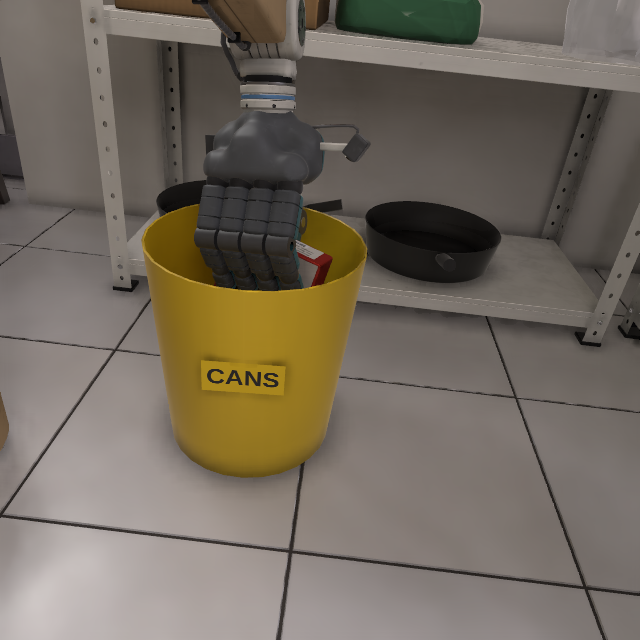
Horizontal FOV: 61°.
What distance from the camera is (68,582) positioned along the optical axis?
0.555m

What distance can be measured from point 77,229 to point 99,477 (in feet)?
2.593

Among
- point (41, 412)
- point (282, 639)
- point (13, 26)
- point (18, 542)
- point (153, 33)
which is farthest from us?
point (13, 26)

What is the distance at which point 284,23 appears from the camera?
20.61 inches

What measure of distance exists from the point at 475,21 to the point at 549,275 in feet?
1.748

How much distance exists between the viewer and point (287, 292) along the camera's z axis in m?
0.538

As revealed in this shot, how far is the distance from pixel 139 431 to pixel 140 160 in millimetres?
797

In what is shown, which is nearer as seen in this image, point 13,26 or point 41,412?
point 41,412

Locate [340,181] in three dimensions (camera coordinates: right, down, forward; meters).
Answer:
(0.049, -0.329, 1.297)

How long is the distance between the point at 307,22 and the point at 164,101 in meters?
0.514

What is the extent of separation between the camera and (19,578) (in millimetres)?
554

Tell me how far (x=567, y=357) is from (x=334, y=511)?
1.901ft

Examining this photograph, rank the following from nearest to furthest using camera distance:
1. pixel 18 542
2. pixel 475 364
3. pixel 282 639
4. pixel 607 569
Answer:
pixel 282 639
pixel 18 542
pixel 607 569
pixel 475 364

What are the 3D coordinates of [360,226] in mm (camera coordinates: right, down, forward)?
(95, -218, 1273)

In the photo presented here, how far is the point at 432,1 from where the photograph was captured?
2.632 ft

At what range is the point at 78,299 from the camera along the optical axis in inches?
40.06

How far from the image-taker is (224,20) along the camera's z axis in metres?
0.473

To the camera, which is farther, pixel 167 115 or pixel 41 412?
pixel 167 115

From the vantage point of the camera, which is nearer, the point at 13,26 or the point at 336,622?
the point at 336,622

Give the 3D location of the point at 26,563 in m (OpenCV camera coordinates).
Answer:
(-0.306, 0.254, 0.568)

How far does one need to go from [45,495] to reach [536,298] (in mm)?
873

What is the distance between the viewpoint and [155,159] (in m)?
1.302

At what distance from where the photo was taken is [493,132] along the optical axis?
47.83 inches
